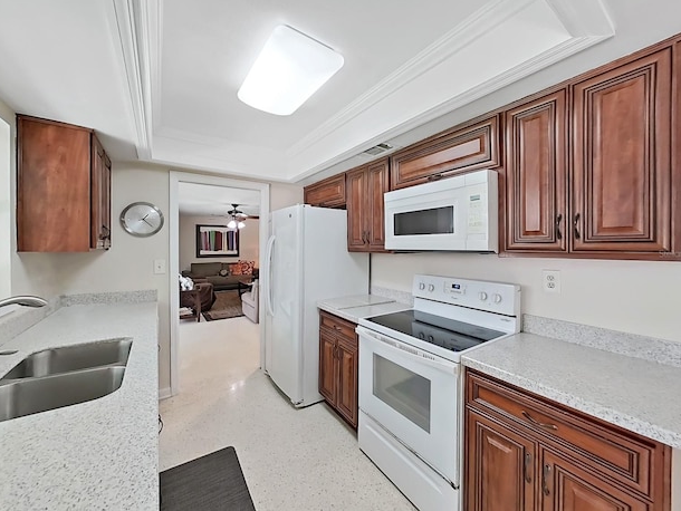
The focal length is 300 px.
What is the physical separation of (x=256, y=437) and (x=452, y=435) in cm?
146

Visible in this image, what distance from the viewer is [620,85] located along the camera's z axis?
1156 millimetres

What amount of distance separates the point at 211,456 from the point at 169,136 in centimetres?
246

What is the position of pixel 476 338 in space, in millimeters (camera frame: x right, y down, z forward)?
(734, 449, 1640)

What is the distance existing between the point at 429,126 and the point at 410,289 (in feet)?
4.22

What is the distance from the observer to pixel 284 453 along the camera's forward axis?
6.69 ft

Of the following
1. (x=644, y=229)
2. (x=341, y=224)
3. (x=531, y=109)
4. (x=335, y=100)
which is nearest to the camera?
(x=644, y=229)

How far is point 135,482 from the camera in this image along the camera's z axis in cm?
64

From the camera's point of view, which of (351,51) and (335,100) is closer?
(351,51)

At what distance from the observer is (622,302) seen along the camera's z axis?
140 cm

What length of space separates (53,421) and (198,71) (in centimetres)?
176

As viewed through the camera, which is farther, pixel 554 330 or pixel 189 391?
pixel 189 391

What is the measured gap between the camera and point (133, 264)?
2.63m

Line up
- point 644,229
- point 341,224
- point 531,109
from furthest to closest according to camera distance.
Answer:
point 341,224
point 531,109
point 644,229

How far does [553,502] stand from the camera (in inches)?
43.2

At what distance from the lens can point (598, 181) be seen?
1.23 metres

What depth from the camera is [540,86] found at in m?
1.36

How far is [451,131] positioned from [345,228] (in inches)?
50.1

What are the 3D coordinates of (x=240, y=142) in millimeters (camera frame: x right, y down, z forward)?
(-945, -1076, 2898)

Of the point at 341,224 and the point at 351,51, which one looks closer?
the point at 351,51

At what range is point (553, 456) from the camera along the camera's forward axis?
109 centimetres

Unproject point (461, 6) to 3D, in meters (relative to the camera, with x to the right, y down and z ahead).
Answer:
(0.51, -1.05, 1.26)

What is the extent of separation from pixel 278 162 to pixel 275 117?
81cm
